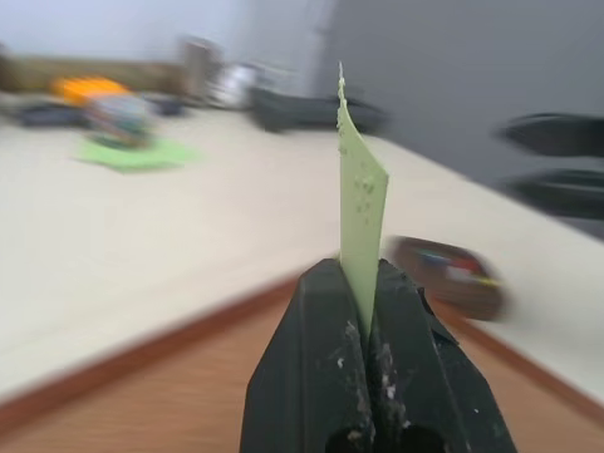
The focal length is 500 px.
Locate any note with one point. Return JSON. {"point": [361, 197]}
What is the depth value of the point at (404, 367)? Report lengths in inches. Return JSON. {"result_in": 2.5}
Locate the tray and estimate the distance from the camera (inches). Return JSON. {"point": [450, 276], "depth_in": 15.2}
